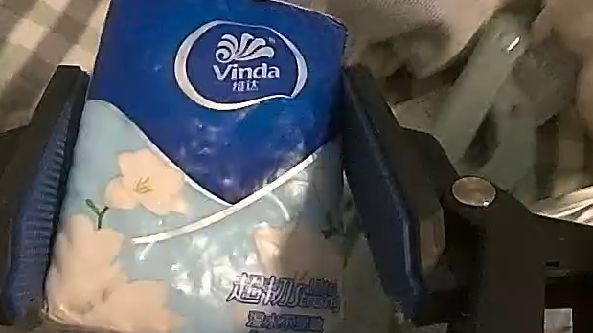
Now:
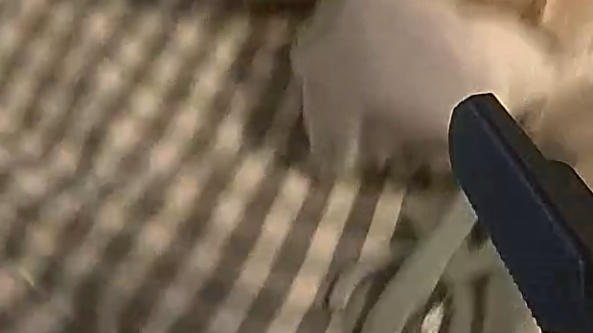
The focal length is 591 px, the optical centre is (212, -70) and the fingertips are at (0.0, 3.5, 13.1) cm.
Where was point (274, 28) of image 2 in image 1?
out of view
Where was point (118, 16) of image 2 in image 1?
out of view
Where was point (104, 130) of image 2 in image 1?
[2, 29]
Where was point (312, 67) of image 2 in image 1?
out of view
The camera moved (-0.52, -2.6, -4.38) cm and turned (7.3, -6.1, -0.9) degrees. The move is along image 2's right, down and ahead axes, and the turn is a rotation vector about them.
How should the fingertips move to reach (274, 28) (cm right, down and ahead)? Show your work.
Match in image 1: out of view, so can't triangulate
Depth ≈ 26.3 cm
Right of the camera = (x − centre x) × depth / focal length = (274 − 212) × 26.3 / 591 = 2.8 cm
Down from the camera = (y − centre y) × depth / focal length = (28 − (-70)) × 26.3 / 591 = 4.4 cm
From the fingertips = (right, down, depth) − fingertips = (2.8, 4.4, 26.3) − (0.0, 3.5, 13.1) = (2.8, 0.9, 13.2) cm
If I closed now, would that point be between the fingertips? no
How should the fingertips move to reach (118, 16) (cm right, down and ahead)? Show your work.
Match in image 1: out of view, so can't triangulate
Depth ≈ 26.0 cm
Right of the camera = (x − centre x) × depth / focal length = (118 − 212) × 26.0 / 591 = -4.1 cm
Down from the camera = (y − centre y) × depth / focal length = (16 − (-70)) × 26.0 / 591 = 3.8 cm
From the fingertips = (right, down, depth) − fingertips = (-4.1, 3.8, 26.0) − (0.0, 3.5, 13.1) = (-4.1, 0.3, 12.9) cm
If I closed now, would that point be between the fingertips? no
